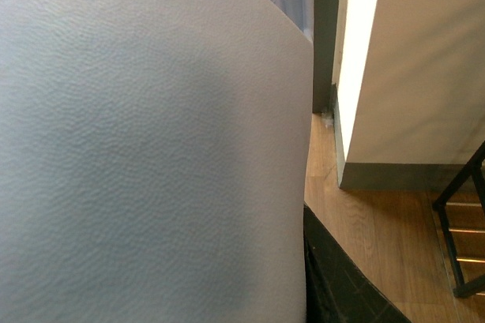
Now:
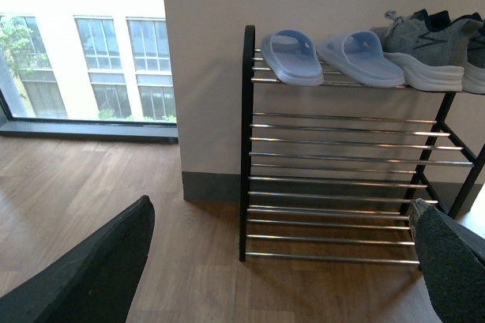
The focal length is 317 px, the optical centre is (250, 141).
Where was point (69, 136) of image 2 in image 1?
hidden
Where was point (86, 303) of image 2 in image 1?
on the gripper
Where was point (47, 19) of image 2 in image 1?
out of view
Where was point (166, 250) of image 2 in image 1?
hidden
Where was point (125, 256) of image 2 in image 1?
on the gripper
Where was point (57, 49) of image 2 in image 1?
out of view
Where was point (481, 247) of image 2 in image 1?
on the gripper
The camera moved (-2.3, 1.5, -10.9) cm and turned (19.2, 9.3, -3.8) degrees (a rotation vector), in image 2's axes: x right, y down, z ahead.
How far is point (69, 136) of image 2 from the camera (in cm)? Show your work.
In image 1: hidden, so can't triangulate
Depth ≈ 128.7 cm
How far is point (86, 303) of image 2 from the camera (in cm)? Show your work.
In image 1: it moves with the camera, so can't triangulate
Depth ≈ 6.6 cm
